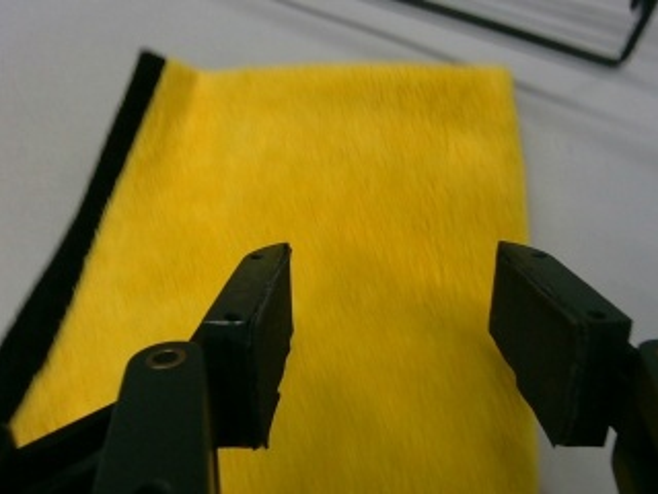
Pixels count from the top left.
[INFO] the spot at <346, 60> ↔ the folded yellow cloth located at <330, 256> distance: 10.3 centimeters.
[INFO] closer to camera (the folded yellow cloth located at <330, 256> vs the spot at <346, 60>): The folded yellow cloth located at <330, 256>.
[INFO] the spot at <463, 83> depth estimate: 17.9 centimeters.
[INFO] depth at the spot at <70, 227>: 18.0 centimeters.
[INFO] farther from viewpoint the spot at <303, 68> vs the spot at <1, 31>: The spot at <1, 31>.
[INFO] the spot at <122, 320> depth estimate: 15.4 centimeters.
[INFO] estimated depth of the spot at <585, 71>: 17.7 centimeters.
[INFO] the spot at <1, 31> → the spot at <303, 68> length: 18.7 centimeters.
